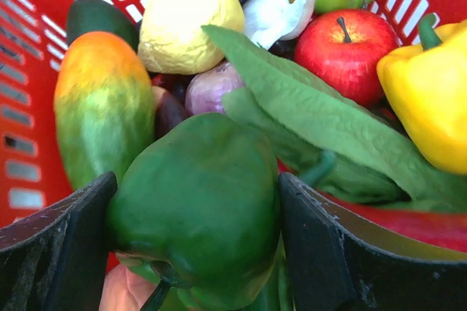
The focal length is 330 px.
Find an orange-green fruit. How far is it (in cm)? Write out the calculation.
Position in the image: (104, 99)
Edge pixels: (55, 113), (154, 102)
Apparent span = √((154 − 55)² + (113 − 102)²) = 100 px
Real span ≈ 6.0 cm
Depth = focal length × real span ÷ apparent span = 330 × 6.0 ÷ 100 = 19.8 cm
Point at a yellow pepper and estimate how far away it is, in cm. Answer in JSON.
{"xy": [453, 78], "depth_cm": 16.3}
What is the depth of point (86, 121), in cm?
18.6
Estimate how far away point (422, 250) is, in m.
0.069
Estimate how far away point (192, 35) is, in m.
0.222
